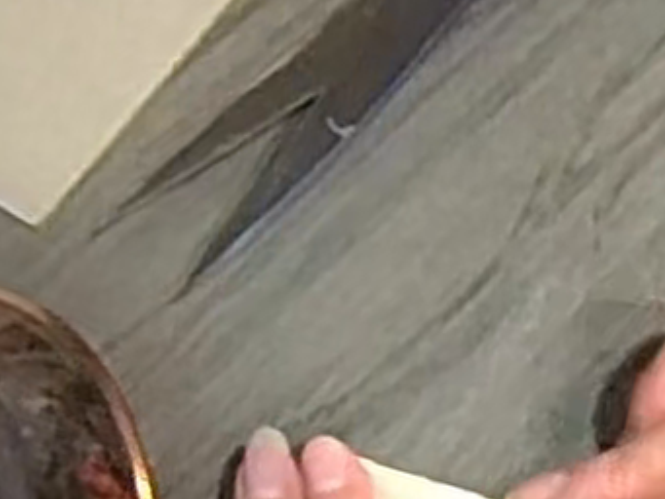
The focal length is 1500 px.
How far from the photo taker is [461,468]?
33.7 cm

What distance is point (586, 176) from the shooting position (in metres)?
0.369

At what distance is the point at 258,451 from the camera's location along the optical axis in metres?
0.323

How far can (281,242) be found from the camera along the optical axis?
362 mm

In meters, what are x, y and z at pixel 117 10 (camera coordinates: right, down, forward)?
(-0.057, -0.063, 0.396)

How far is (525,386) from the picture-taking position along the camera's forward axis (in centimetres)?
34.5

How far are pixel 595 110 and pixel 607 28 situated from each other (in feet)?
0.088

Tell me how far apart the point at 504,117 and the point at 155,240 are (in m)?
0.092

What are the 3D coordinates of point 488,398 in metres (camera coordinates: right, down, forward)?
(0.036, 0.034, 0.345)

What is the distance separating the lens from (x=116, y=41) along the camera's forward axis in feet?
1.286

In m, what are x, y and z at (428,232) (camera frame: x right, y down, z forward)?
(0.023, -0.004, 0.364)

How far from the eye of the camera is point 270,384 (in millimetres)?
348

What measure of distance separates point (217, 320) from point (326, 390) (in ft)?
0.102

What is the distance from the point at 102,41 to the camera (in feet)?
1.286

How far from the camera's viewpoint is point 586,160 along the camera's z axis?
371 millimetres
